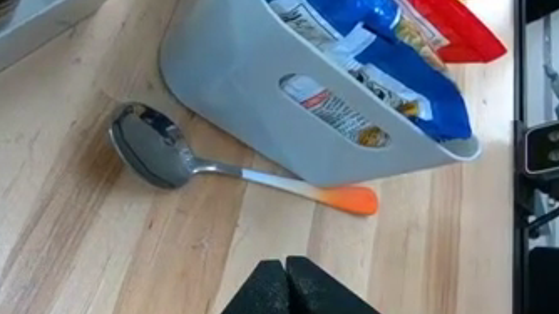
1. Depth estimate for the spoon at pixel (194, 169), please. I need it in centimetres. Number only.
23.5
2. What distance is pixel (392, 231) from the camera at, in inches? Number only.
12.7
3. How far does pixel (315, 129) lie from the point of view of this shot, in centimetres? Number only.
23.6
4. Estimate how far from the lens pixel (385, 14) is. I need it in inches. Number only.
7.6
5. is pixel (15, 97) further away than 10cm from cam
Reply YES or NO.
YES
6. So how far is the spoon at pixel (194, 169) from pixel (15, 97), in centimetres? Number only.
7.8
